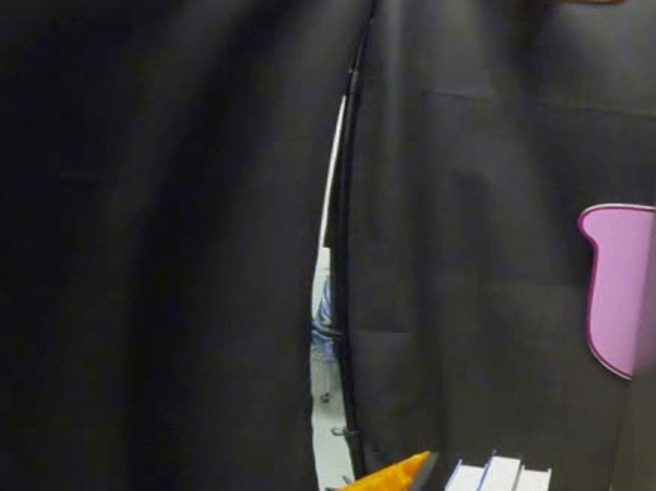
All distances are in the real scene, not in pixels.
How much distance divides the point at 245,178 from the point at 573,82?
451 mm

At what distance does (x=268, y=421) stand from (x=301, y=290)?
204mm

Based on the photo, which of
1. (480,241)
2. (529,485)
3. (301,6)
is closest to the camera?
(529,485)

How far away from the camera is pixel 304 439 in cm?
65.6

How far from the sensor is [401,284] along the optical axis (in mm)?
667

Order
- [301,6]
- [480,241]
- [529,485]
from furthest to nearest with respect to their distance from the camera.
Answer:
[480,241]
[301,6]
[529,485]

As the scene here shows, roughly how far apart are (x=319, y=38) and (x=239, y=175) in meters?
0.22

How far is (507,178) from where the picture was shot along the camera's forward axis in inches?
24.39

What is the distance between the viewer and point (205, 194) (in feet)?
1.72

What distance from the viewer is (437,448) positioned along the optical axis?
2.304 ft

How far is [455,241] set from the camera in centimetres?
65.9

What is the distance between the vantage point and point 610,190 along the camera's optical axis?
55.1cm

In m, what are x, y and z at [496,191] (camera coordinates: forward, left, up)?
(0.628, -0.231, 0.086)

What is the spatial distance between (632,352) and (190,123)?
2.133ft

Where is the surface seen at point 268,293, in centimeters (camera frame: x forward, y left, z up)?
(60.1, 7.8, -6.5)

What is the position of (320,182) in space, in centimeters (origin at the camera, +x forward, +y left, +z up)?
(62.8, 1.3, 9.1)

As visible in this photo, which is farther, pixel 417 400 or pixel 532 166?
pixel 417 400

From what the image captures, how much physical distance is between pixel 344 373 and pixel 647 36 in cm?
70.9

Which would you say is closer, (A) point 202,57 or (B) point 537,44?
(A) point 202,57

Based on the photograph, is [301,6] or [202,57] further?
[301,6]

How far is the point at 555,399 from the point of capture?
62.1cm

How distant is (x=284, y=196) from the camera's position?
600 mm

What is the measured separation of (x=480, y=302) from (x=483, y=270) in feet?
0.17
